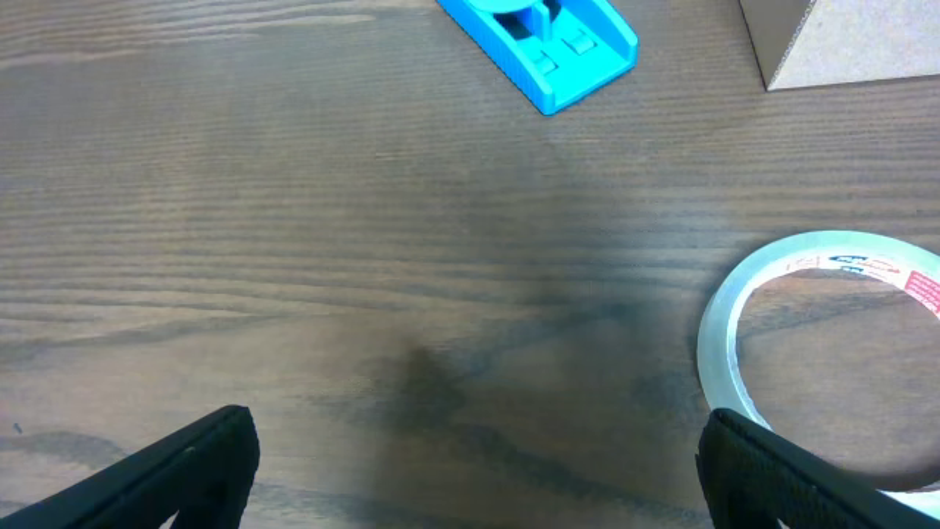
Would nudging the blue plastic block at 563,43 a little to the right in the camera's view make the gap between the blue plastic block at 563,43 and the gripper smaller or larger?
larger
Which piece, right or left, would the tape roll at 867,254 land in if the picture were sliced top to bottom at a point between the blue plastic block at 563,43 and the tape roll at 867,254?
right
